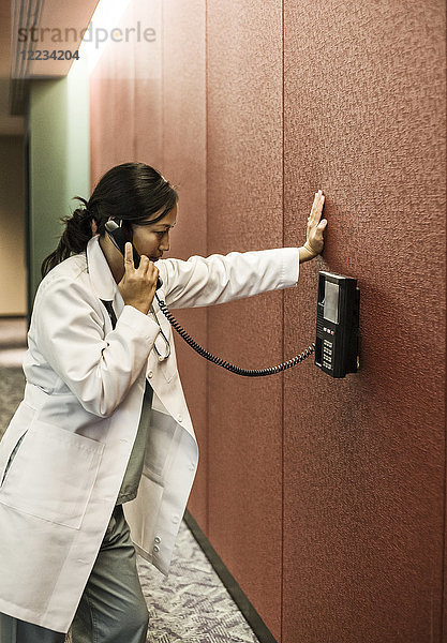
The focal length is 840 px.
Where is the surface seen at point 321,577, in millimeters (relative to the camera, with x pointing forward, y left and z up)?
(2082, -241, -632)

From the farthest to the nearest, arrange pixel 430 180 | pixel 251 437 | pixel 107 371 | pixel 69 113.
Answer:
1. pixel 69 113
2. pixel 251 437
3. pixel 107 371
4. pixel 430 180

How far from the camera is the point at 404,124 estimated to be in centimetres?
157

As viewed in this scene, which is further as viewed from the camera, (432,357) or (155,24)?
(155,24)

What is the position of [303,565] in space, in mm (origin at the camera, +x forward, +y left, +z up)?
(2205, -211, -639)

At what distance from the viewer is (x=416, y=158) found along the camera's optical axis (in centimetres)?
153

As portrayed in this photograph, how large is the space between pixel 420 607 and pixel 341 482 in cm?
43

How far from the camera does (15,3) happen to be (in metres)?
2.97

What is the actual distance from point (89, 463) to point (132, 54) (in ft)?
6.49

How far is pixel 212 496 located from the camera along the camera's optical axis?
3.16m

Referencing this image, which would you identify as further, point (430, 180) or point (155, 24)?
point (155, 24)

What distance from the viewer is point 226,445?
2926 millimetres

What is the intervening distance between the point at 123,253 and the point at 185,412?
1.38 ft

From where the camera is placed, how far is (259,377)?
8.32 ft

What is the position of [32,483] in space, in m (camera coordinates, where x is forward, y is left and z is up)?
(1.87, 0.42, -0.36)

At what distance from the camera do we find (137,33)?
3.29m

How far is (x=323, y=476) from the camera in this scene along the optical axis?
6.73 ft

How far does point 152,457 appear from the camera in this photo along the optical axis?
6.97 feet

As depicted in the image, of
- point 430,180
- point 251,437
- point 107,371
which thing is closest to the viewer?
point 430,180

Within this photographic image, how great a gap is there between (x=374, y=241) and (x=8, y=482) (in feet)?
3.17

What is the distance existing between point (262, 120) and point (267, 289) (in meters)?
0.56

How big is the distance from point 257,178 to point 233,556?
1.30 meters
